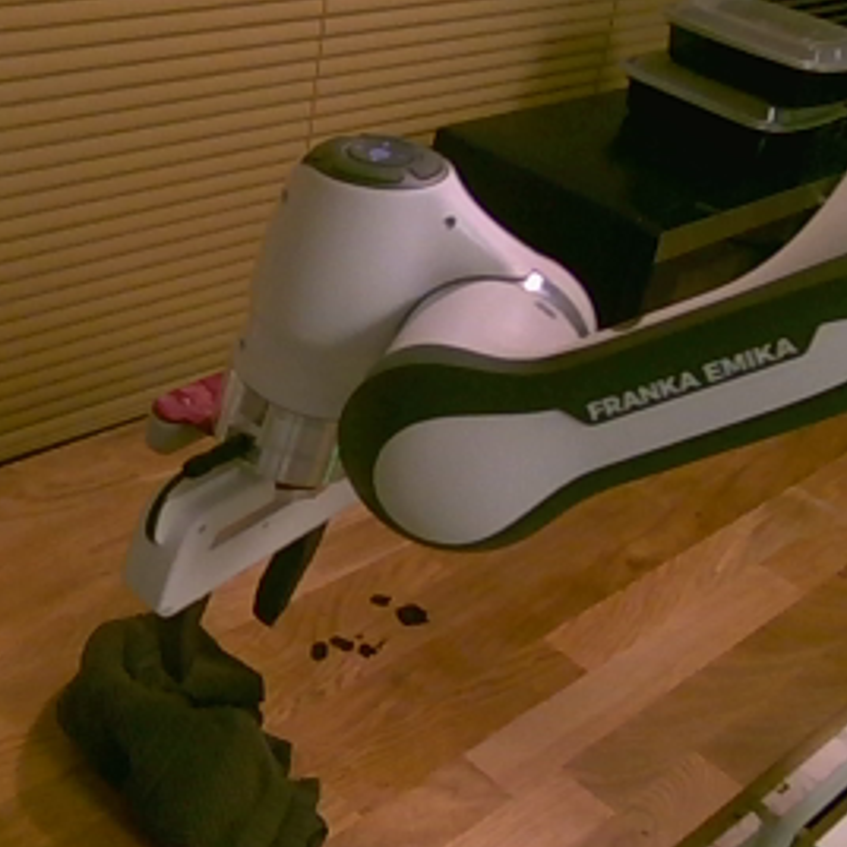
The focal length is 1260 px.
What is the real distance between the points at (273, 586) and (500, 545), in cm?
28.7
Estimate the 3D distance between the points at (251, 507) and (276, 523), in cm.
4.2
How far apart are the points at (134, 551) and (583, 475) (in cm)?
25.4
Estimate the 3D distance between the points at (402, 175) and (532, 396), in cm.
13.6
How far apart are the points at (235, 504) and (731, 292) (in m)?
0.27
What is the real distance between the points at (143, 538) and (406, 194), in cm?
22.7
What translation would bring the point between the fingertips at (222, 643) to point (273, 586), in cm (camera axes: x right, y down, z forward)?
3.3, -3.6, 0.9
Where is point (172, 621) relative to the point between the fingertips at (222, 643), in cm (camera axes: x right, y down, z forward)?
-2.9, -2.3, -6.7
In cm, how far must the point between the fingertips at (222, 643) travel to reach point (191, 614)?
9.4
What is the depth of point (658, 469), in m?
0.52
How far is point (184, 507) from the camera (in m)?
0.65
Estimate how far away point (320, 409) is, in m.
0.65
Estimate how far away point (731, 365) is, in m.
0.49
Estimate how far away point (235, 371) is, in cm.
66.9
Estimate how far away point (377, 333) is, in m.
0.62
